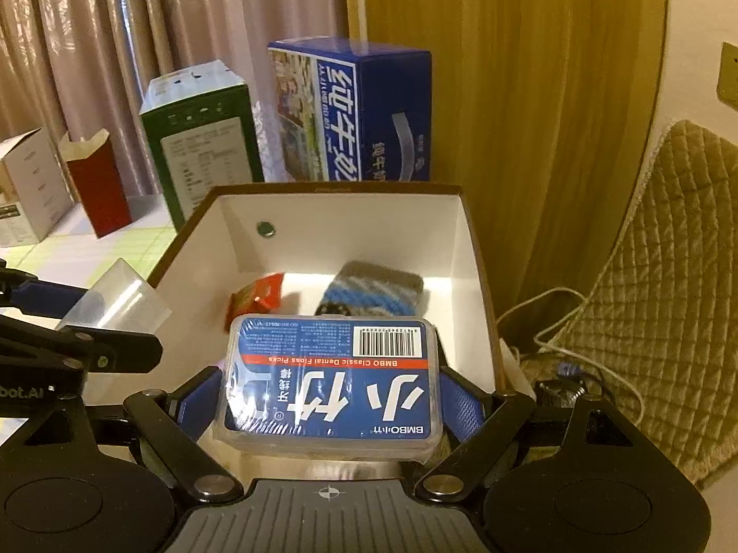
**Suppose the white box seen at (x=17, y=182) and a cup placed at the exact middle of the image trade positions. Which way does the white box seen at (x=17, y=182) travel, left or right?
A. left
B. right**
B.

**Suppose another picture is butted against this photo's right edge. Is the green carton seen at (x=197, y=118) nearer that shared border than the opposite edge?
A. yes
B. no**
B.

